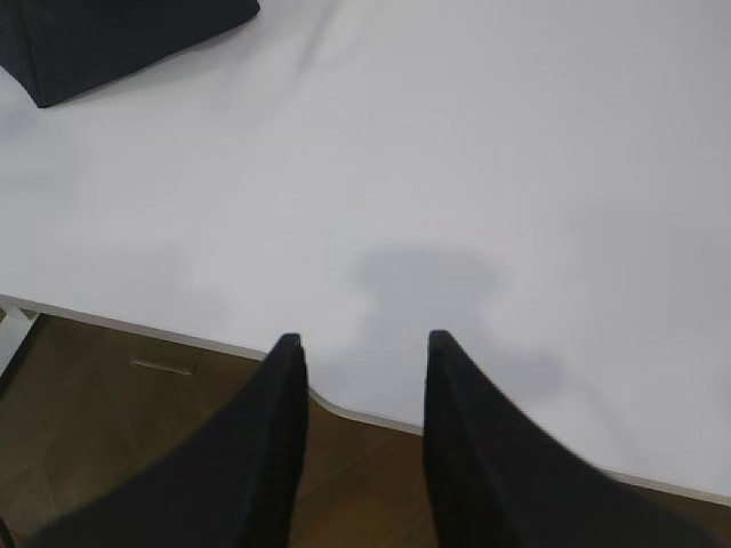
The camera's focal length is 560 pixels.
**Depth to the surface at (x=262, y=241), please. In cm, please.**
About 41.2 centimeters.

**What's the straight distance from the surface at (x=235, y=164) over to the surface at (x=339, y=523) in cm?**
About 84.4 centimeters.

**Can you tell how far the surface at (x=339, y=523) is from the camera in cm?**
About 106.2 centimeters.

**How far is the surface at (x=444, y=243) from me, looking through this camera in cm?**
About 42.0 centimeters.

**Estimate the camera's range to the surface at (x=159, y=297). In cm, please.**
About 38.2 centimeters.

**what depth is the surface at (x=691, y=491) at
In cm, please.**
About 33.4 centimeters.

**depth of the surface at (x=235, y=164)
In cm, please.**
About 45.0 centimeters.

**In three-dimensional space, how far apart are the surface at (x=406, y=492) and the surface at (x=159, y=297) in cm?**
About 87.2 centimeters.

